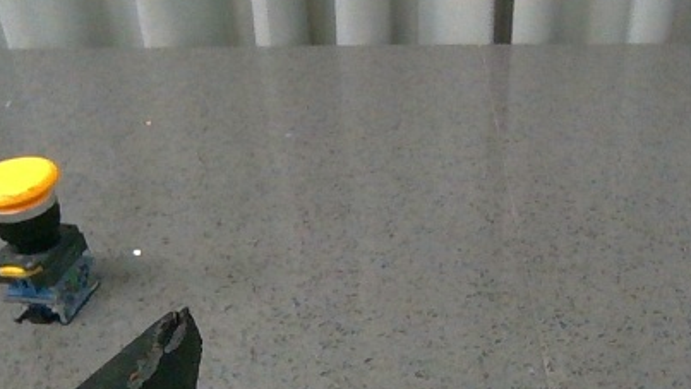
end effector to the yellow cap near (14, 184) axial ... 18.8 centimetres
the yellow cap near (14, 184) offset left or right ... 18.3 centimetres left
